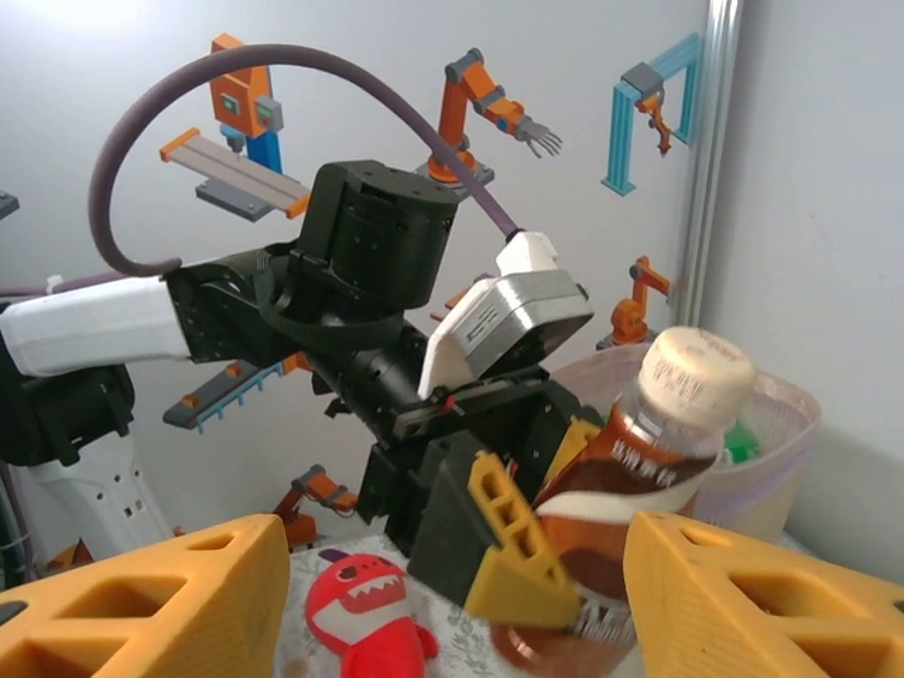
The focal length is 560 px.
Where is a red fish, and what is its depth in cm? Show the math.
Location: (356, 606)
Endpoints: (323, 645), (409, 605)
Size in the image = sqrt((409 - 323)^2 + (645 - 605)^2) = 95 px
Physical size ≈ 9.9 cm
Distance from the camera = focal length * physical size / size in the image = 560 * 9.9 / 95 = 58.4 cm
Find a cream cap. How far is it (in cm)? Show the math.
Location: (695, 377)
Endpoints: (646, 354), (744, 400)
Size in the image = sqrt((744 - 646)^2 + (400 - 354)^2) = 108 px
Physical size ≈ 3.1 cm
Distance from the camera = focal length * physical size / size in the image = 560 * 3.1 / 108 = 16.1 cm
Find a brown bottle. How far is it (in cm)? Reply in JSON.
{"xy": [647, 462], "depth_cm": 17.9}
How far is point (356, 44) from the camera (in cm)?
67.5
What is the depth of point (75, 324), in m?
0.367
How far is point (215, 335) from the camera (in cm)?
32.3
